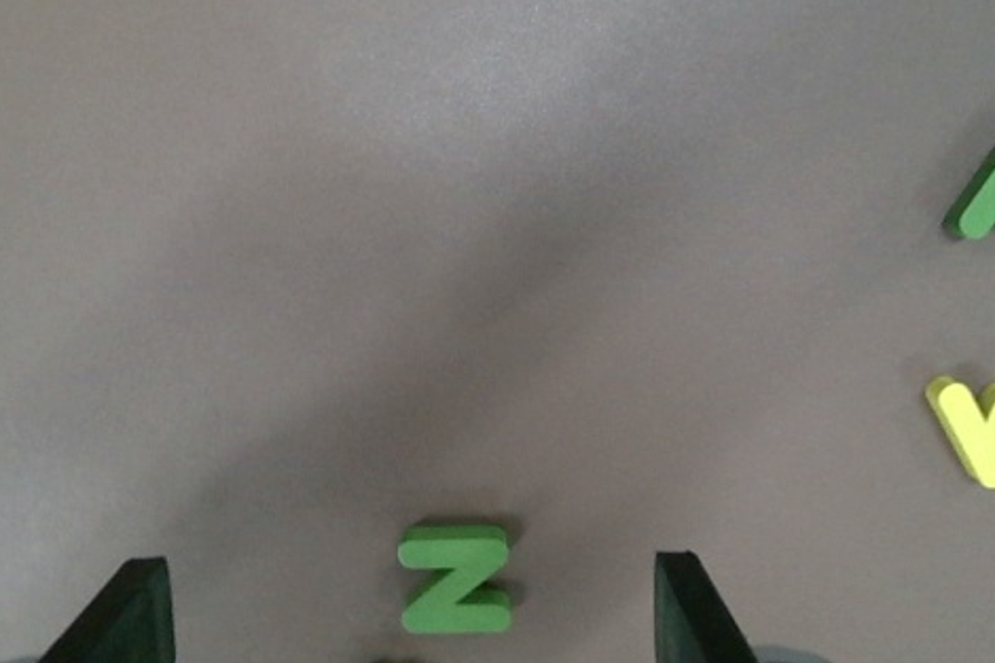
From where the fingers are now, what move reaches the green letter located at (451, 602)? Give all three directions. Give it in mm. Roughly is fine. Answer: About 7 millimetres to the right, 45 millimetres down and 67 millimetres forward.
